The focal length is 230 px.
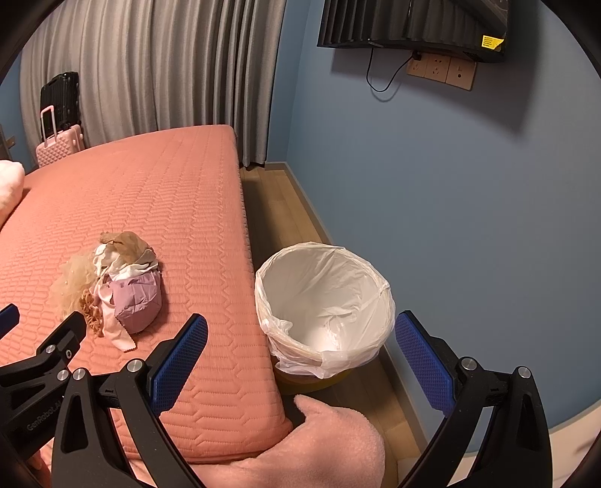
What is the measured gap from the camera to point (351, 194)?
968mm

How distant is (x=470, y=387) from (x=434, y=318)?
654 mm

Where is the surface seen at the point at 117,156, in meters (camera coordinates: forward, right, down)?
(0.764, -0.861, -0.446)

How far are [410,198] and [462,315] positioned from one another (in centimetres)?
37.4

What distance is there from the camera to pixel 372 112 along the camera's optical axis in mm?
723

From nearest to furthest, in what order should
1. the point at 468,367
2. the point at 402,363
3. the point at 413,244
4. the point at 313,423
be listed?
the point at 468,367 < the point at 313,423 < the point at 413,244 < the point at 402,363

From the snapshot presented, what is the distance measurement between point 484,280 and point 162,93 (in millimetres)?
2010

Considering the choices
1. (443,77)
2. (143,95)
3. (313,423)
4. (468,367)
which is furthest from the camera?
(143,95)

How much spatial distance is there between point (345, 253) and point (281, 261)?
13.3 centimetres

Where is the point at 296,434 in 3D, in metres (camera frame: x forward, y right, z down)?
(0.256, -0.007, 0.261)

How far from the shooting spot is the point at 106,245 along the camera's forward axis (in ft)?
1.007

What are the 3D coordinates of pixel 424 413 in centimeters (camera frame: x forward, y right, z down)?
(59.4, 44.0, 57.8)

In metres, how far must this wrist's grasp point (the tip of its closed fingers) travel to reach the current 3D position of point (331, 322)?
0.455

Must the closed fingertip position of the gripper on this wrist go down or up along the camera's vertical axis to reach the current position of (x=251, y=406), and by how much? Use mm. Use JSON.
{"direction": "down", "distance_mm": 176}

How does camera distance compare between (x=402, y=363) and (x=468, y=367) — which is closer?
(x=468, y=367)

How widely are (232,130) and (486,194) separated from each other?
1191mm

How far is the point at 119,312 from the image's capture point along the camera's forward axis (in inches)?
9.88

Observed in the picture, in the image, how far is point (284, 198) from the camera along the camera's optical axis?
156.1 cm

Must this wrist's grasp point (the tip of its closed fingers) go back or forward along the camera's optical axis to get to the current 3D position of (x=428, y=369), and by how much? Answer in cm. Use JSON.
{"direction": "back", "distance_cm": 5.5}

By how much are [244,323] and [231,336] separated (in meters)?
0.031

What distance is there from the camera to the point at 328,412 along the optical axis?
28.5 centimetres

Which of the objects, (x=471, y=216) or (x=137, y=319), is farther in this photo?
(x=471, y=216)

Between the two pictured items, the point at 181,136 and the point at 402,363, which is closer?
the point at 402,363

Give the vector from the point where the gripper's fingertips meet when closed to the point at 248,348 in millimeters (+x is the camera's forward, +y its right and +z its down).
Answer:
(196, -81, 111)

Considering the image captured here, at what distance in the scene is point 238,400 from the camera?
26.3cm

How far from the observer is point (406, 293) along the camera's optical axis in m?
0.707

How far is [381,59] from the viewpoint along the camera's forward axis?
579 millimetres
